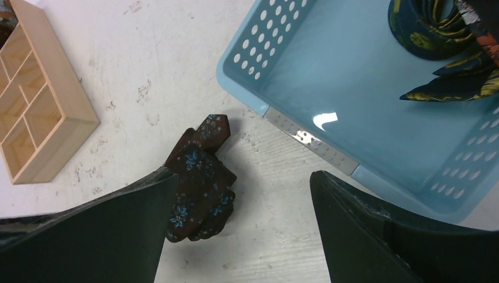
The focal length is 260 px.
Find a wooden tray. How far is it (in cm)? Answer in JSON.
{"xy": [49, 119], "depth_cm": 42.1}
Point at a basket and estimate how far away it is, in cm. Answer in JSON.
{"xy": [318, 68], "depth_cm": 27.7}
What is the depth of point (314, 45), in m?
0.281
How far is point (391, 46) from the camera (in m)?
0.249
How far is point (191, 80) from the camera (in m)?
0.343
